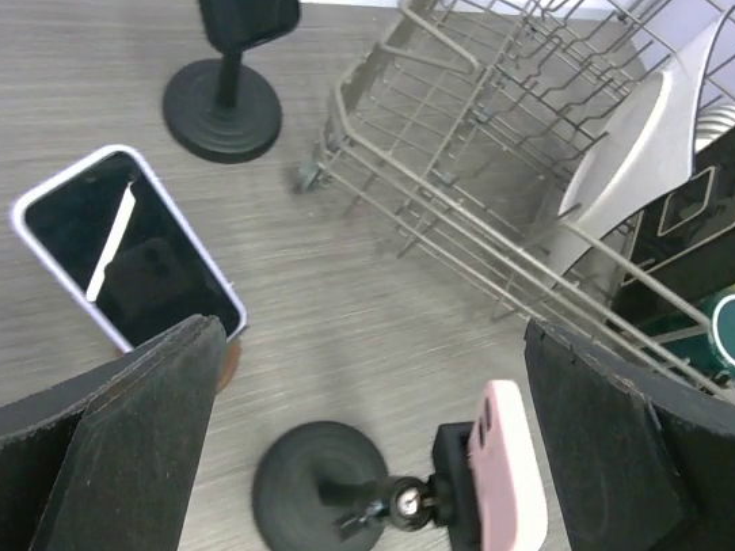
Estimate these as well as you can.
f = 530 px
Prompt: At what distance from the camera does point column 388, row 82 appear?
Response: 23.3 in from the camera.

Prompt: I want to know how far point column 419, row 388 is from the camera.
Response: I'd say 19.3 in.

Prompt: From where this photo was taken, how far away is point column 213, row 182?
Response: 19.4 in from the camera.

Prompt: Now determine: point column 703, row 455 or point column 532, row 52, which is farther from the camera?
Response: Point column 532, row 52 is more distant.

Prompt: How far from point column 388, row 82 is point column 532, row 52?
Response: Around 9.2 in.

